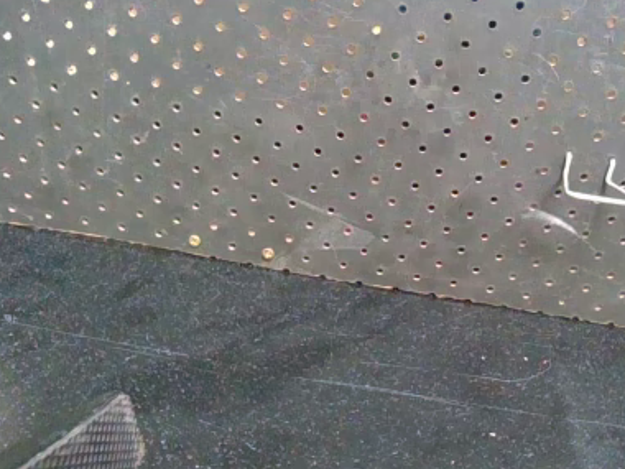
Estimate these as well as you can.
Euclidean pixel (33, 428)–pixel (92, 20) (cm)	23
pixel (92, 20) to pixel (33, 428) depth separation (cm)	7
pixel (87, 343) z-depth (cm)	32
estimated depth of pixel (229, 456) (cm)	26
